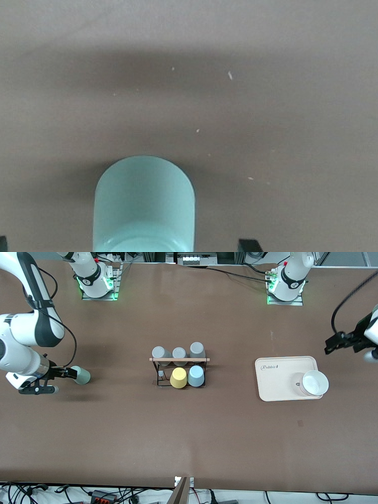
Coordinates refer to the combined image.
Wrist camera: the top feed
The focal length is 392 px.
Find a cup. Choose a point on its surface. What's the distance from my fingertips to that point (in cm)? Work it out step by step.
Where the fingertips would meet: pixel (127, 248), depth ≈ 16.4 cm
Cup: pixel (143, 226), depth ≈ 21.4 cm
Ahead = object depth - fingertip depth = 21.4 - 16.4 = 5.0 cm
Right of the fingertips ≈ 0.6 cm
Down from the fingertips ≈ 0.6 cm
Total distance = √(ahead² + right² + down²) = √(5.0² + 0.6² + 0.6²) = 5.1 cm
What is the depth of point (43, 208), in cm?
29.5
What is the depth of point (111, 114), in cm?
27.8
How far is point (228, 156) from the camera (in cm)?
28.7
